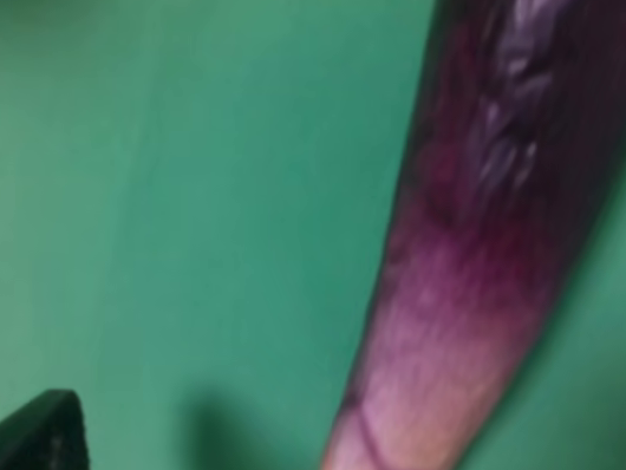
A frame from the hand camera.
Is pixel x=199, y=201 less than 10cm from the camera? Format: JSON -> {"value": false}
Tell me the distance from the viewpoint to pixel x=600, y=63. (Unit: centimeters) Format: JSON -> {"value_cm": 11.3}
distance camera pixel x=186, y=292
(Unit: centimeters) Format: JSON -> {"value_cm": 16.8}
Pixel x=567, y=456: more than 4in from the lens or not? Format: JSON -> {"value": true}
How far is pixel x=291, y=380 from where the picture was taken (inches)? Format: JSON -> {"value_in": 6.8}
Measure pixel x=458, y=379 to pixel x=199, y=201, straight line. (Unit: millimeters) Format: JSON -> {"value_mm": 72}
